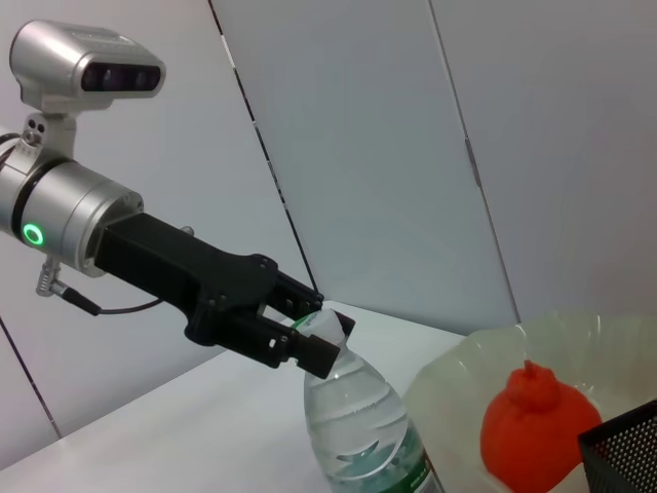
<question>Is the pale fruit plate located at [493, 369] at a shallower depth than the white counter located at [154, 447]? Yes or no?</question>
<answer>Yes.</answer>
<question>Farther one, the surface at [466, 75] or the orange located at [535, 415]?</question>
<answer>surface at [466, 75]</answer>
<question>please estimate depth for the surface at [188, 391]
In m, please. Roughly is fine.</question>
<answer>0.80</answer>
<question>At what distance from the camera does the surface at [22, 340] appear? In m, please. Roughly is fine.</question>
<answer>0.80</answer>
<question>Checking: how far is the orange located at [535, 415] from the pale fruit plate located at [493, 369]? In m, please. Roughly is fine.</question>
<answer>0.12</answer>
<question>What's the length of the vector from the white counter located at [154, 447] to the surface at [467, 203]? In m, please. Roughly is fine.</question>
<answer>0.43</answer>
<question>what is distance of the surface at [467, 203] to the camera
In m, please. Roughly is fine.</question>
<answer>0.61</answer>
